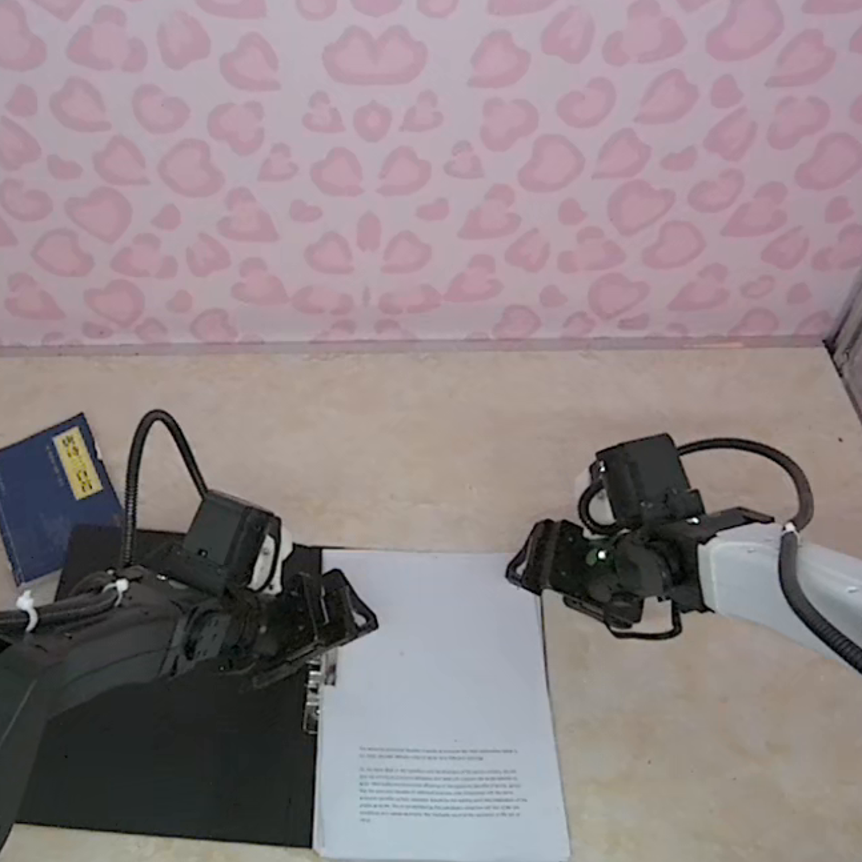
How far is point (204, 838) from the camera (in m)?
0.859
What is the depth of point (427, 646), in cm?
96.4
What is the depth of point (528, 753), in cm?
90.0
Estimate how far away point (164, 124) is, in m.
1.037
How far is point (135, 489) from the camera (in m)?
0.785
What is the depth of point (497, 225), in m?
1.132
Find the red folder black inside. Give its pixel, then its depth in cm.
(244, 765), 89.2 cm
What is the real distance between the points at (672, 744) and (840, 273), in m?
0.627
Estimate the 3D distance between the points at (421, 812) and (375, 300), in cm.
60.6
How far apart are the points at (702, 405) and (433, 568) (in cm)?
41.2
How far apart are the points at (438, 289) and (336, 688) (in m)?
0.511
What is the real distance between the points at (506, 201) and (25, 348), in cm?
62.0
